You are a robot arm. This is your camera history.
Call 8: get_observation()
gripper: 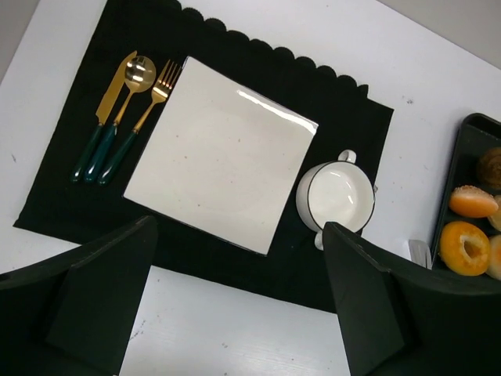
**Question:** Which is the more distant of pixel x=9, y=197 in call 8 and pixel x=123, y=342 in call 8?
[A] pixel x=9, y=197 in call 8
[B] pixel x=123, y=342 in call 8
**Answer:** A

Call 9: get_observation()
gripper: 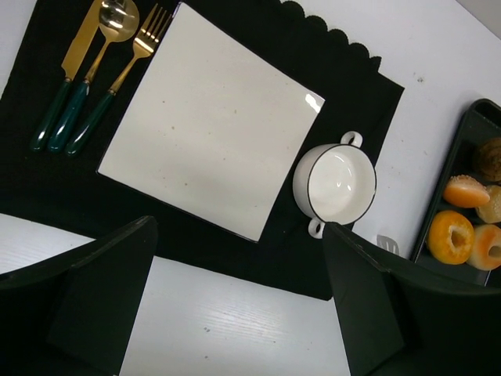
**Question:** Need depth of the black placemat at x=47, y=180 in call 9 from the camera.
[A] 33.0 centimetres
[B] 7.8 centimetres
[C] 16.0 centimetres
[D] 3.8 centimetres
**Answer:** A

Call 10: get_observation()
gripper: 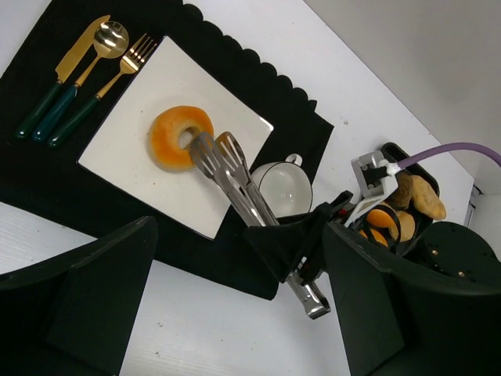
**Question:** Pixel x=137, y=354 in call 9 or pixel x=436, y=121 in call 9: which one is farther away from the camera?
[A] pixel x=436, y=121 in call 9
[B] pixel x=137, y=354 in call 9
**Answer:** A

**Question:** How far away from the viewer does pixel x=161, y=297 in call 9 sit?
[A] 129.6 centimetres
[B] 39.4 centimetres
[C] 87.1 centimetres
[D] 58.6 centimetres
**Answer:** B

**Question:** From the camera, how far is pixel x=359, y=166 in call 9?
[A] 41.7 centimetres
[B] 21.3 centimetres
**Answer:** A

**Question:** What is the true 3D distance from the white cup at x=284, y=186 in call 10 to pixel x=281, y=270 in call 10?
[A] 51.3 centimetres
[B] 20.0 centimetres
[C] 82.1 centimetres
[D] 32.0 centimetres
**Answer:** B

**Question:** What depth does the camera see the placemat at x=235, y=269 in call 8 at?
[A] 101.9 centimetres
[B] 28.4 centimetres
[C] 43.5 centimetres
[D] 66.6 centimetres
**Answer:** C

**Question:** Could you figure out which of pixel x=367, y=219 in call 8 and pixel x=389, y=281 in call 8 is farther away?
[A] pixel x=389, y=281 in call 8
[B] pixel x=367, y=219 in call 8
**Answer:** B

